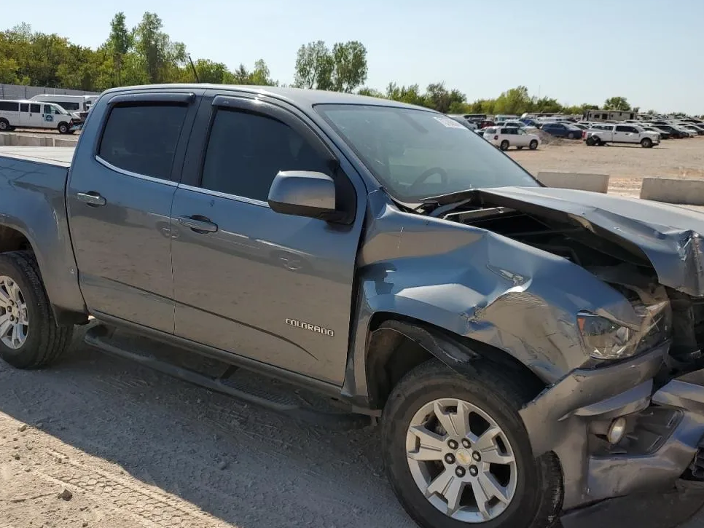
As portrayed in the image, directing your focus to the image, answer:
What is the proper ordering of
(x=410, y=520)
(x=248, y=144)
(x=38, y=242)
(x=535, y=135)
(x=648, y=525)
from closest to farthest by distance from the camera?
1. (x=648, y=525)
2. (x=410, y=520)
3. (x=248, y=144)
4. (x=38, y=242)
5. (x=535, y=135)

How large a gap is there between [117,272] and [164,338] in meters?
0.50

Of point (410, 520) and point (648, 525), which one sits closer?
point (648, 525)

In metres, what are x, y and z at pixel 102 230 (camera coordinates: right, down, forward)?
(-1.51, -0.20, 4.49)

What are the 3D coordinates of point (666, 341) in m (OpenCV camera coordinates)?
(1.27, 0.31, 2.92)

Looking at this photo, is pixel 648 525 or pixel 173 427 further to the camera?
pixel 173 427

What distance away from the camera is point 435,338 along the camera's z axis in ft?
10.2

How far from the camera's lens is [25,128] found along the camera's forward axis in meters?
41.0

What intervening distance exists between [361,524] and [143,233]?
6.79 feet

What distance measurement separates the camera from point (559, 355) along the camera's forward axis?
9.10ft

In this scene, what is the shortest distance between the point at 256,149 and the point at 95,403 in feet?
6.55

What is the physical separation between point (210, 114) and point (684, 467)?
2.99m

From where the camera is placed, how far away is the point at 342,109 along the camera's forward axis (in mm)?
3987

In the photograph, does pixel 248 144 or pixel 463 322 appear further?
pixel 248 144

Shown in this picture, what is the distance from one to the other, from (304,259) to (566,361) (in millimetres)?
1356

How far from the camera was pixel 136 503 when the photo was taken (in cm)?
349

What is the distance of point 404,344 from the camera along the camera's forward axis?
339 centimetres

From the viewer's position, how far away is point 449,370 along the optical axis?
10.0 feet

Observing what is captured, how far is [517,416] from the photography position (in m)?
2.86

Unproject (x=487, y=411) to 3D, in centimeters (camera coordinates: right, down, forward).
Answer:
(55, 60, 294)

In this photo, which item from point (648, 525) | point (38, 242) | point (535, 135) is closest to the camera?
point (648, 525)

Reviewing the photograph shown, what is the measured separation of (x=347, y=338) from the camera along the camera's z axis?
344 cm

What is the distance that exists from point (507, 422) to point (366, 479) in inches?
44.7
